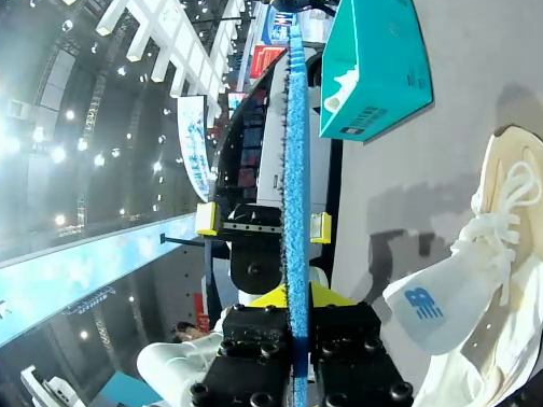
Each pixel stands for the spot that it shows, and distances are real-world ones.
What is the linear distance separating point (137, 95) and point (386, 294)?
6.997 m

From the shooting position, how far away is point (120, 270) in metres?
4.993

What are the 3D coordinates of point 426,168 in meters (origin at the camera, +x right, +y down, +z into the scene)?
(0.255, -0.059, 0.315)

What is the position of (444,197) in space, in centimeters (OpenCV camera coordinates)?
(25.0, -0.8, 26.4)

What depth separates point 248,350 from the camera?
70mm

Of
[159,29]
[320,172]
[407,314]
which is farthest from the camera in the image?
[159,29]

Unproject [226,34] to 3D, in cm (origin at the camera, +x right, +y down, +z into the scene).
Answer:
(-185.1, -606.6, 656.9)

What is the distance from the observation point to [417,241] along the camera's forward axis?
0.332 metres

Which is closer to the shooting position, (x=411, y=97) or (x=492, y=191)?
(x=492, y=191)

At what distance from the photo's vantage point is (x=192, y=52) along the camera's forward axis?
640.8 centimetres

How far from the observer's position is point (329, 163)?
2497 mm

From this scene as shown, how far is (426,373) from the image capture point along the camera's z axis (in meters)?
0.220

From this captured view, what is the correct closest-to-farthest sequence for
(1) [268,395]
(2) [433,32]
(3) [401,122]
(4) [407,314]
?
(1) [268,395], (4) [407,314], (2) [433,32], (3) [401,122]

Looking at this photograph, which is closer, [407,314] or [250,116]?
[407,314]

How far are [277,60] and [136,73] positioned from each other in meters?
4.840

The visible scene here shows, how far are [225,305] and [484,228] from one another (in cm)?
297.2

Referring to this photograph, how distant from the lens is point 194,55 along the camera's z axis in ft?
21.240

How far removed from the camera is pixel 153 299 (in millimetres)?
6117

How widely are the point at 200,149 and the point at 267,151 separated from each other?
4600 millimetres

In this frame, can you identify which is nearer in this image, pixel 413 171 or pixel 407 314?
pixel 407 314

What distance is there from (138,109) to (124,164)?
5.164ft

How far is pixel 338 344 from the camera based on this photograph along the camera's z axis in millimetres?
68

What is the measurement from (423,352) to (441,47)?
50.0 cm
